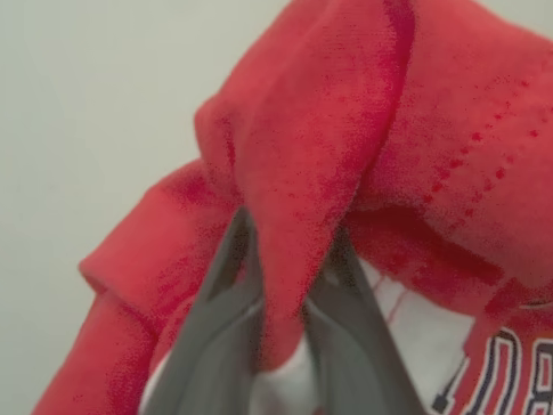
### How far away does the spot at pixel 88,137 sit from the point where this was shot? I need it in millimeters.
I'd say 454 millimeters.

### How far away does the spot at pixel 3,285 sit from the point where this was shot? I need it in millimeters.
I'd say 450 millimeters.

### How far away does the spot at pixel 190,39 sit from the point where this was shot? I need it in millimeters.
I'd say 468 millimeters.

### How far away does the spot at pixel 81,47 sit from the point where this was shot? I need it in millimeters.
I'd say 441 millimeters.

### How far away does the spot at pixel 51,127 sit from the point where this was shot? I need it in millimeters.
I'd say 444 millimeters.

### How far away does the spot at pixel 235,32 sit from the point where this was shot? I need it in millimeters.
I'd say 479 millimeters.

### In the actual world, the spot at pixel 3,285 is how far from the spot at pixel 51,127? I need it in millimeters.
Roughly 130 millimeters in a straight line.

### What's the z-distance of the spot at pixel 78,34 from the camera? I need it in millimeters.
About 439 millimeters.

